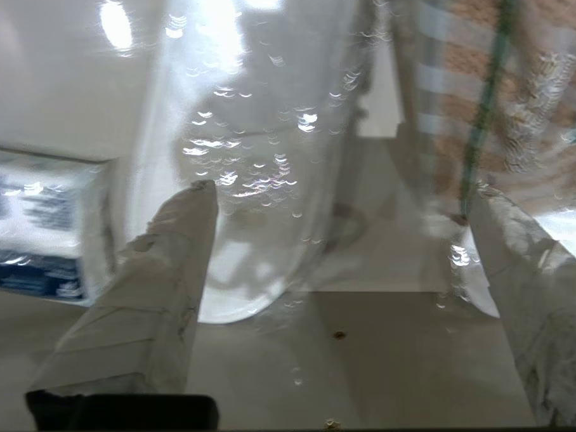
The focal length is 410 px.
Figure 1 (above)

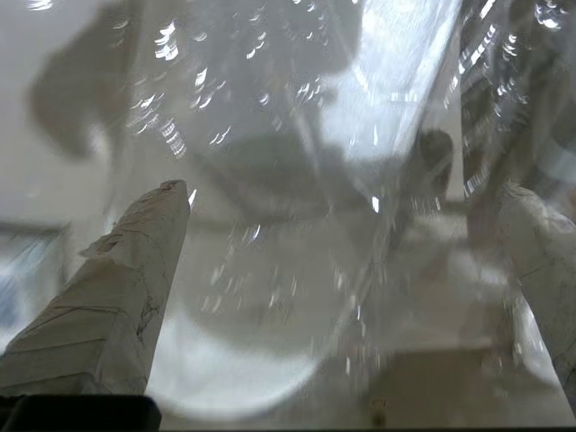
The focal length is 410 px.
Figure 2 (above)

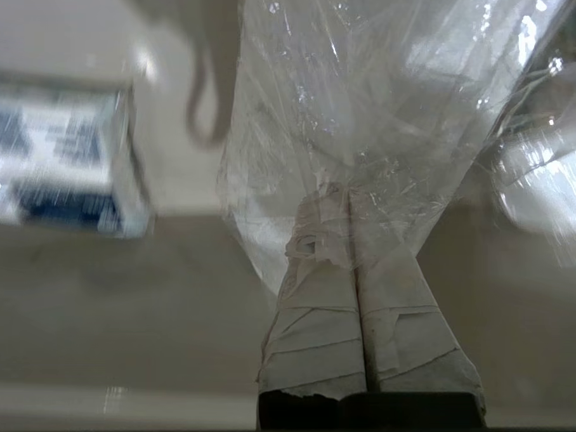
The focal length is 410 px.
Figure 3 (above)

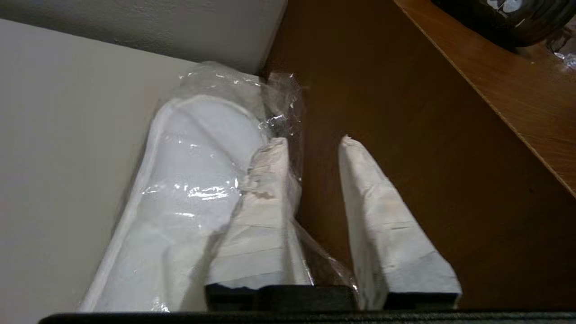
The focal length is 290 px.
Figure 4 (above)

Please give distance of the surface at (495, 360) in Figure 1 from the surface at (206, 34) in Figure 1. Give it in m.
0.230
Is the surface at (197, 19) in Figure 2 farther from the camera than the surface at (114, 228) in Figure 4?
No
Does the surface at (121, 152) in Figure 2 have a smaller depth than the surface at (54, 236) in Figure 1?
Yes
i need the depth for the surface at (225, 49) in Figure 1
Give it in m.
0.214
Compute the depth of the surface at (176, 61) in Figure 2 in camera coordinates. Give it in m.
0.145
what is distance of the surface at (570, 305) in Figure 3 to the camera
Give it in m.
0.222
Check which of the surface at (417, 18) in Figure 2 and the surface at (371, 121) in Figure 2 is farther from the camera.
surface at (371, 121) in Figure 2
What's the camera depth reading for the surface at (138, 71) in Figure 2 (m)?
0.146
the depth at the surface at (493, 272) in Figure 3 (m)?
0.237
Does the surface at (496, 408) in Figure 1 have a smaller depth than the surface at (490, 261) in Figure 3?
Yes
